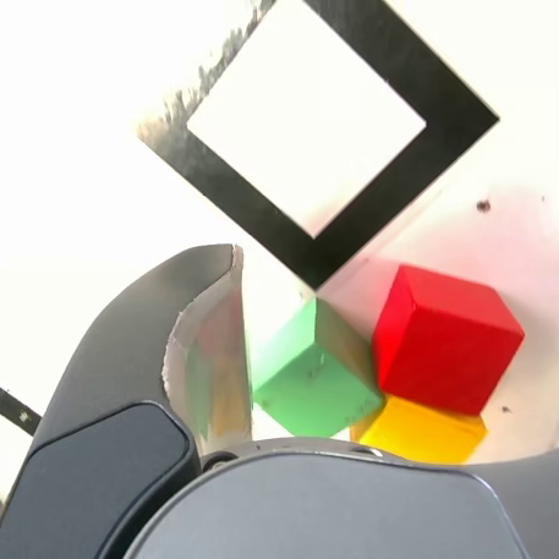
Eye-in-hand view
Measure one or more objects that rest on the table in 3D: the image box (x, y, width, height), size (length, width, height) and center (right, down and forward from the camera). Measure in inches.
- red cube: [373, 265, 151, 150]; [1.7, 1.6, 1.6]; [2.5, 0.8, 7.8] in

